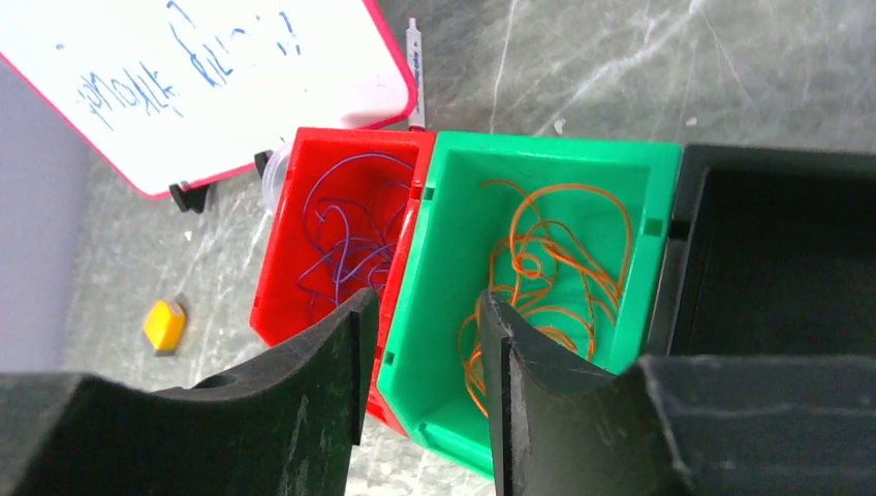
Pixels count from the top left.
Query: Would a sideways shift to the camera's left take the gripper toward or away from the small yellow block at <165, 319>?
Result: toward
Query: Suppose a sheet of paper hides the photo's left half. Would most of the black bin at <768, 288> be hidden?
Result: no
